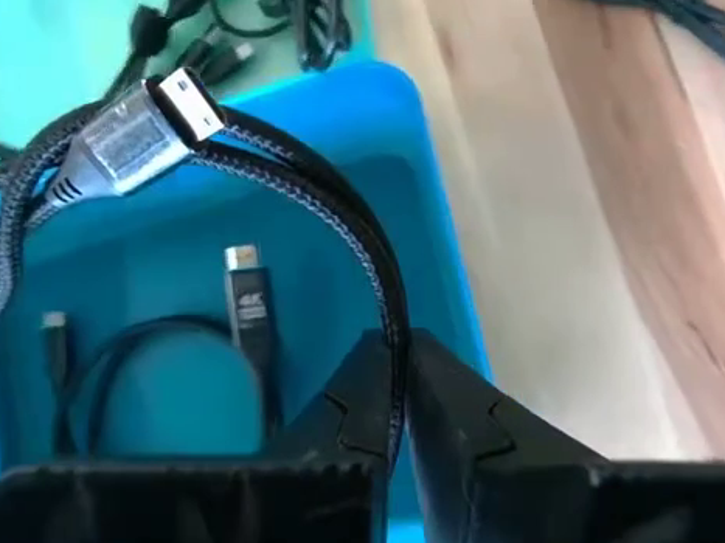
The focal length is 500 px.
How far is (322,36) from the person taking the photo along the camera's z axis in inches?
6.60

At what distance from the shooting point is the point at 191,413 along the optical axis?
0.806ft

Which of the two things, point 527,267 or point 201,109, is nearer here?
point 201,109

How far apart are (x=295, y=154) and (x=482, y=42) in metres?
0.177

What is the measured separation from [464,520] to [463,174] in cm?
18.3

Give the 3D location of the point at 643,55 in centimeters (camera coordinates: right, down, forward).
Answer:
(11.9, -9.2, 21.4)

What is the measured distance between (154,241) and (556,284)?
7.65 inches

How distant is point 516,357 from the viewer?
21.7 centimetres

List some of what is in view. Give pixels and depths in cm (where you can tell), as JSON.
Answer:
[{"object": "braided USB cable", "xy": [132, 140]}, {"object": "blue bin", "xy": [435, 194], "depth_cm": 16.7}]

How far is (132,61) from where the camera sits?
256 mm

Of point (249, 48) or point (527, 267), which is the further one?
point (249, 48)

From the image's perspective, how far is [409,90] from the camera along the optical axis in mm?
168

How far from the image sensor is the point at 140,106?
0.261 ft

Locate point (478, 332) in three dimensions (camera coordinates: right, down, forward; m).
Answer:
(0.036, 0.019, 0.158)

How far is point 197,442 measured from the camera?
24.4 centimetres

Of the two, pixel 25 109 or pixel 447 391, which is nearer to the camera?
pixel 447 391

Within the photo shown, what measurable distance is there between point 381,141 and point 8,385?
23.6cm

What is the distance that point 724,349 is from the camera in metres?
0.200
